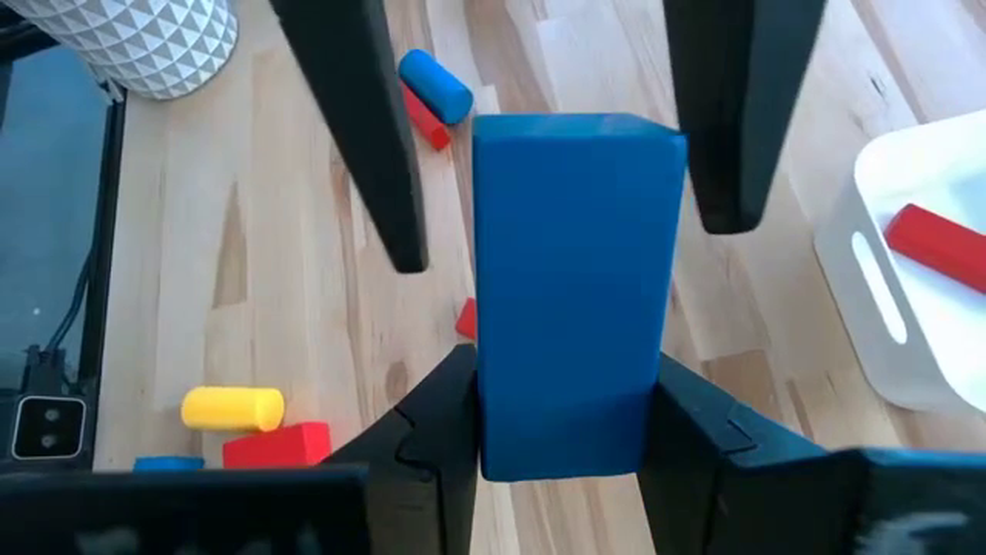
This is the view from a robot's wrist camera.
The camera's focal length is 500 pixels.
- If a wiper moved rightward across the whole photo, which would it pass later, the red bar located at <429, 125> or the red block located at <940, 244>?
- The red block
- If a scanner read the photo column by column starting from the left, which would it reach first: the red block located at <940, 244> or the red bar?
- The red bar
